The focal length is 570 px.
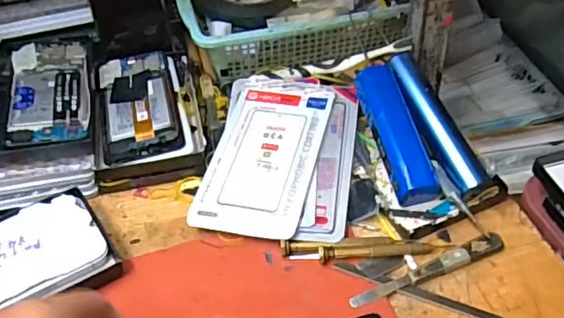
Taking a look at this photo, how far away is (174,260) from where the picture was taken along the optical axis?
45.5cm

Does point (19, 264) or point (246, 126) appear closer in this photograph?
point (19, 264)

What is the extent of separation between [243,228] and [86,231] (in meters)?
0.127

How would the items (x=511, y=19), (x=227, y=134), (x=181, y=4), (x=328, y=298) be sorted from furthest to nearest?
(x=511, y=19)
(x=181, y=4)
(x=227, y=134)
(x=328, y=298)

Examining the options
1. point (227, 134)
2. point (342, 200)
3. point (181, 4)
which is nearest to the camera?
point (342, 200)

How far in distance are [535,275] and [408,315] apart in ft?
0.352

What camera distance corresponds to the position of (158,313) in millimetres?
416

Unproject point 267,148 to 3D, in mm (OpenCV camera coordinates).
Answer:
(-13, -9, 515)

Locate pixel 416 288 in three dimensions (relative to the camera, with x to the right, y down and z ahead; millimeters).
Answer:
(103, 99, 429)

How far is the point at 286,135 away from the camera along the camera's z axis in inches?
20.61

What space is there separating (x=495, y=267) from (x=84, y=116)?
0.381m

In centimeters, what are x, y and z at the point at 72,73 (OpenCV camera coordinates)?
(-20.6, -8.3, 56.2)

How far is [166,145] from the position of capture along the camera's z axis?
1.675 ft

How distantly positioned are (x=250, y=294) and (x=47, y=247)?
0.539ft

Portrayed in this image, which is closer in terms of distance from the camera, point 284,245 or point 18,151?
point 284,245

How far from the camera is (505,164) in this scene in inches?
25.08

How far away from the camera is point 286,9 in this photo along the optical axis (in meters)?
0.621

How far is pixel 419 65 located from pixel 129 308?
335 mm

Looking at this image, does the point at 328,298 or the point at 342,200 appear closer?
the point at 328,298

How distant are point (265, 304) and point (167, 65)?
29.2 centimetres

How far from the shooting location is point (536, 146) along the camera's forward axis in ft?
2.100

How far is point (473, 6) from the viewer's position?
0.799 metres

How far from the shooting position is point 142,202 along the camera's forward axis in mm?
509
